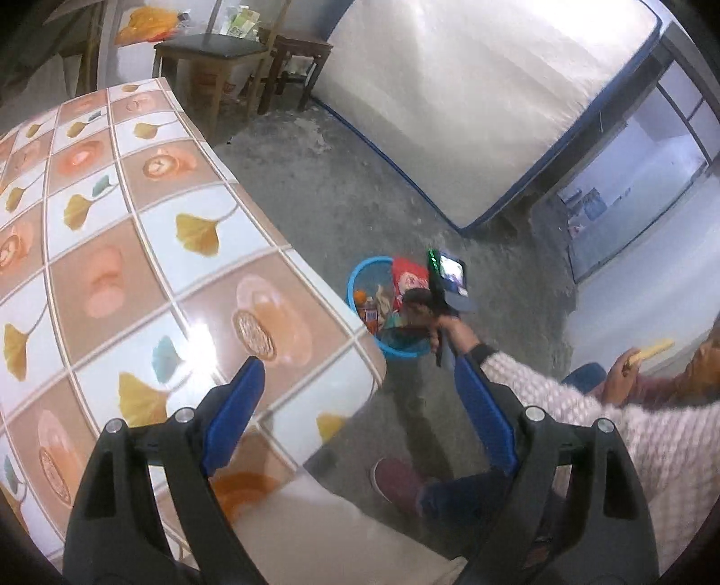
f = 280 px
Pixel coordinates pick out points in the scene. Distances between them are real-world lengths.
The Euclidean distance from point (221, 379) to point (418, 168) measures 53 in.
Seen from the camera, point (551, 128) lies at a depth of 32 in.
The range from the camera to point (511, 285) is 51 in.
